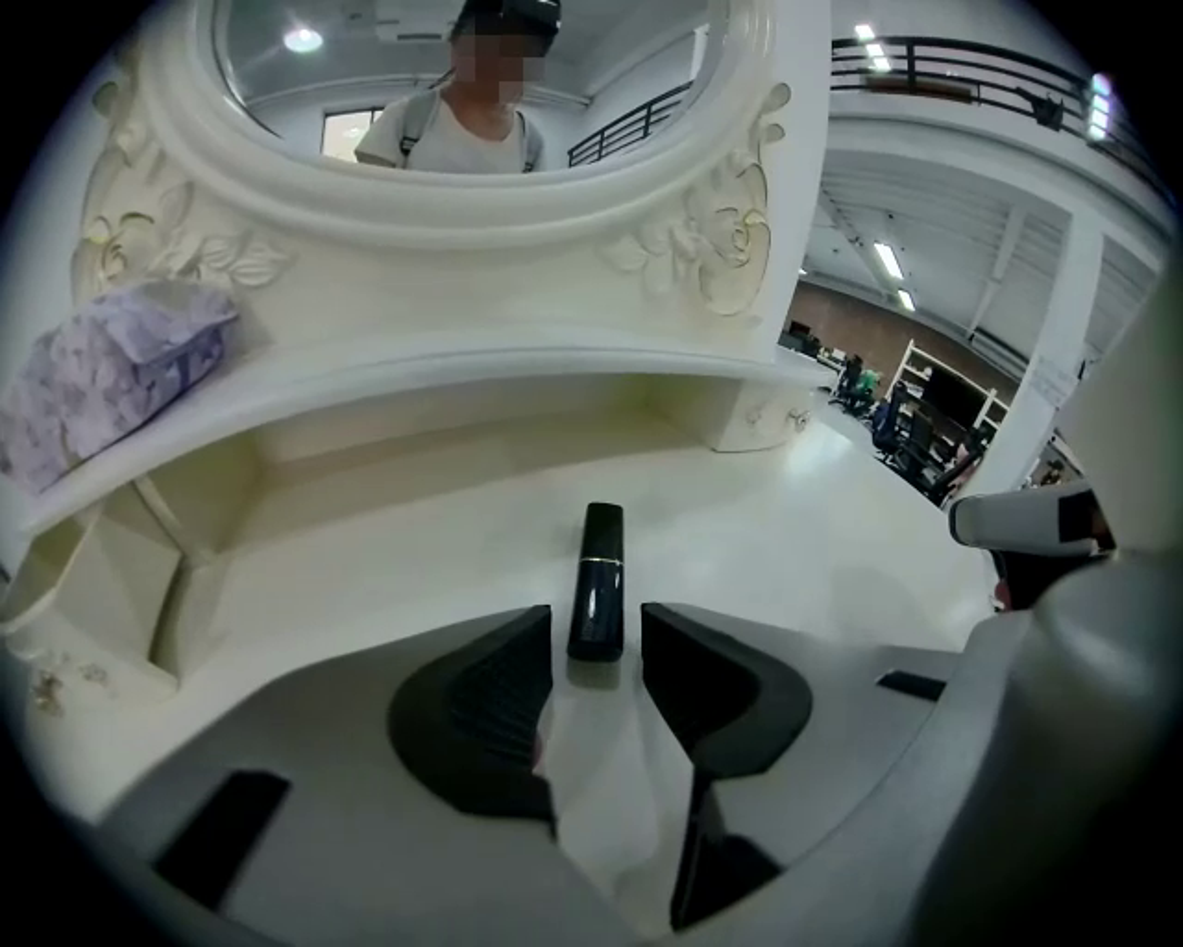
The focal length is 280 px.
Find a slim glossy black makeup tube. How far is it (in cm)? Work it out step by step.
Position in the image: (597, 574)
Edge pixels: (577, 582), (623, 582)
Size in the image = 623 - 577 = 46 px
Physical size ~ 2.0 cm
Distance from the camera = focal length * physical size / size in the image = 280 * 2.0 / 46 = 12.2 cm
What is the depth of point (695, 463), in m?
0.22
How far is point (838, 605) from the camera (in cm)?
12.5
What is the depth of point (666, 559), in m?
0.14
